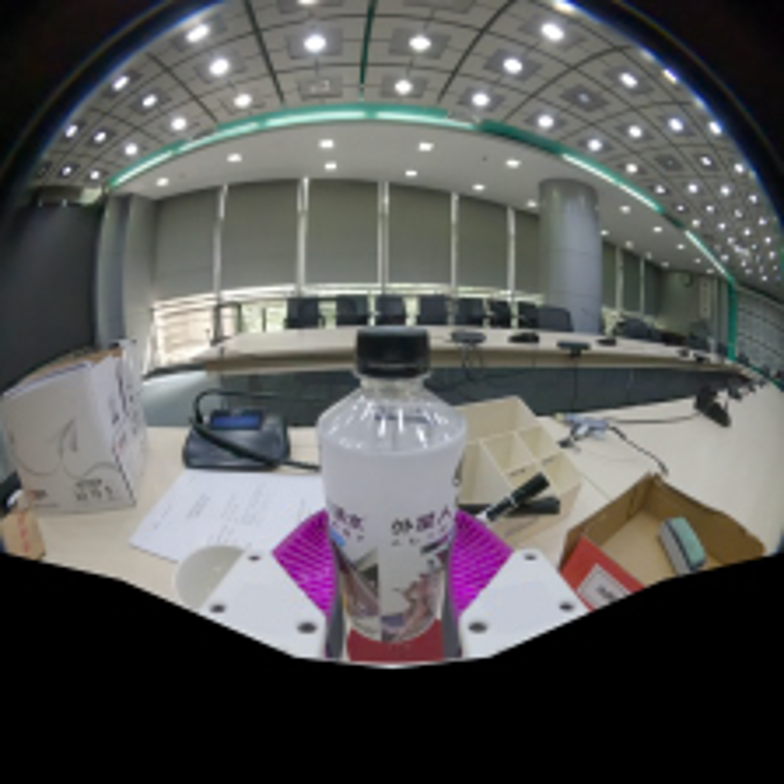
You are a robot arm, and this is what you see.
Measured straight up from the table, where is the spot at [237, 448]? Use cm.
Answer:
3.5 cm
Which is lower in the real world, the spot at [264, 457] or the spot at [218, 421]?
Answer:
The spot at [264, 457]
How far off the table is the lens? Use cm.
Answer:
26.6 cm
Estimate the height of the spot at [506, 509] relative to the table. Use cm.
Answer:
7.4 cm
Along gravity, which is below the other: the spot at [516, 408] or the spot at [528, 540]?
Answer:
The spot at [528, 540]
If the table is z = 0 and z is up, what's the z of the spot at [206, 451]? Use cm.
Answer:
2.8 cm
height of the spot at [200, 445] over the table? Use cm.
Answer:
3.4 cm
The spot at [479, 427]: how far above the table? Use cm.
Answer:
8.8 cm
